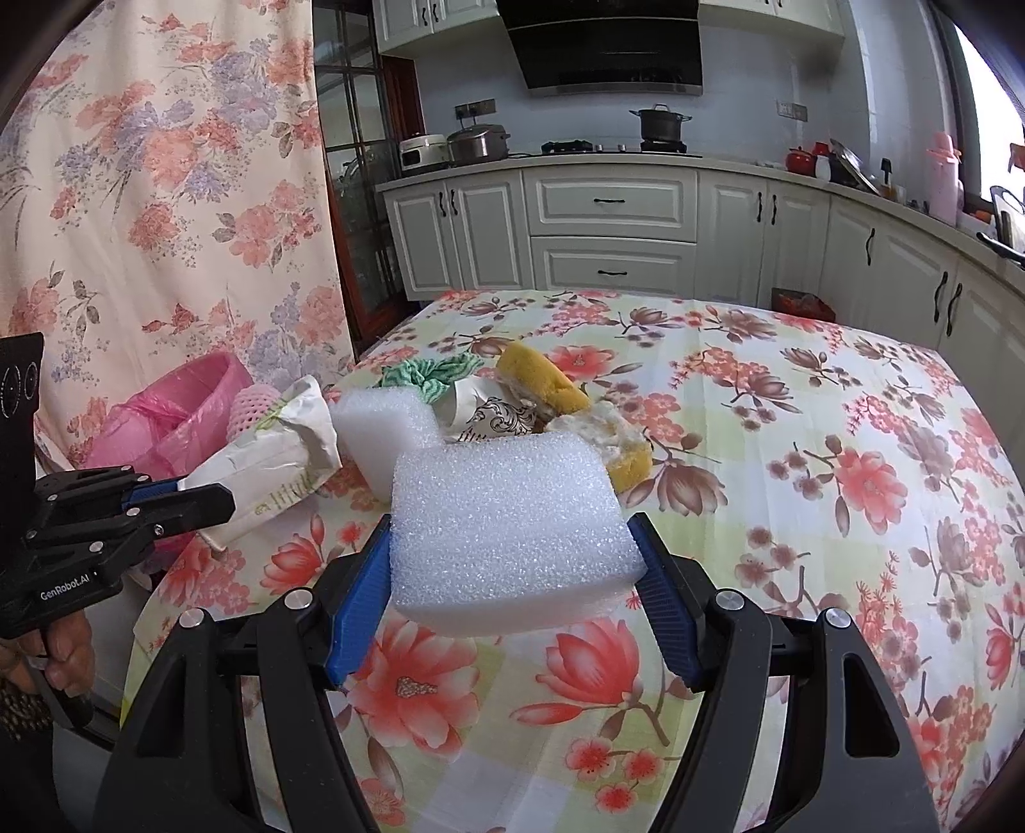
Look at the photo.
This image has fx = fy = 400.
The longest measurement of the yellow sponge at 528,368 is around 7.2 cm.
The span of the yellow sponge at 528,368 from edge to edge is 2.6 cm.
When the green cloth at 432,377 and the white foam block at 510,536 are compared by distance to the camera, the closer is the white foam block.
The distance from the camera to the yellow sponge at 528,368 is 26.8 cm.
